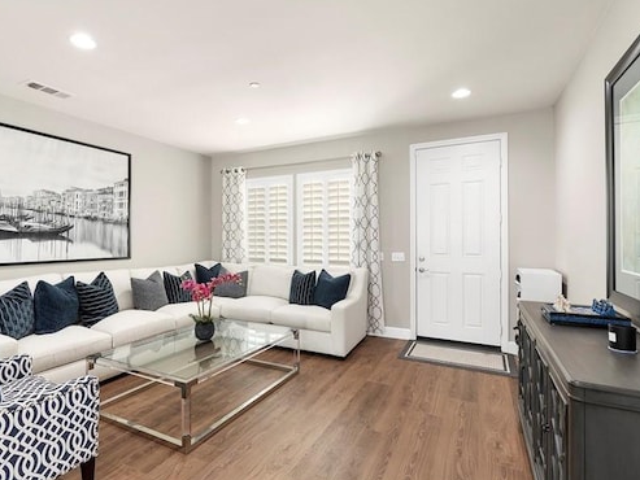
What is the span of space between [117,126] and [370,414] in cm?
418

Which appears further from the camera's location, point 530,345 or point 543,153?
point 543,153

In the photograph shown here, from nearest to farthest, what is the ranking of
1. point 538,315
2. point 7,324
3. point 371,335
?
point 538,315
point 7,324
point 371,335

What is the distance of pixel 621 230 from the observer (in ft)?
6.43

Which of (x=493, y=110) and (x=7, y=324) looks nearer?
(x=7, y=324)

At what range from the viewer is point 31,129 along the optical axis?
3.36m

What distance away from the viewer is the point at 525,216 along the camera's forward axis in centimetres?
424

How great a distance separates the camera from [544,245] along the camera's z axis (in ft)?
13.7

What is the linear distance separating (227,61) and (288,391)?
2.77 metres

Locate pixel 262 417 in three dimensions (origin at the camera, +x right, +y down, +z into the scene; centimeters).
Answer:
(-44, 131, 268)

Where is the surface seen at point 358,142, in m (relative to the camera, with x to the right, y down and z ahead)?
(0.50, -1.34, 4.95)

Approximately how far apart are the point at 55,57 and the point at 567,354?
3.58 m

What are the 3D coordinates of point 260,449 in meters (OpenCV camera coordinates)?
(-0.39, 1.31, 2.27)

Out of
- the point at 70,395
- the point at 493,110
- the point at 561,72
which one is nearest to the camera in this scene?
the point at 70,395

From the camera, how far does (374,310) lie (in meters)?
4.79

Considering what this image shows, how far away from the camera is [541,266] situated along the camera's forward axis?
13.7ft

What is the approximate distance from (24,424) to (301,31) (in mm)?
2638

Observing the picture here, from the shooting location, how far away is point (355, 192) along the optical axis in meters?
4.88

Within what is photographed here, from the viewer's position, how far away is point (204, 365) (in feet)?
8.26

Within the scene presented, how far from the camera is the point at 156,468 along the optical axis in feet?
6.64

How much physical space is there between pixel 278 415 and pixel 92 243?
298 cm

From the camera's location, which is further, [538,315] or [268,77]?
[268,77]

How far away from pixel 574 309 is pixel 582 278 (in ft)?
3.44
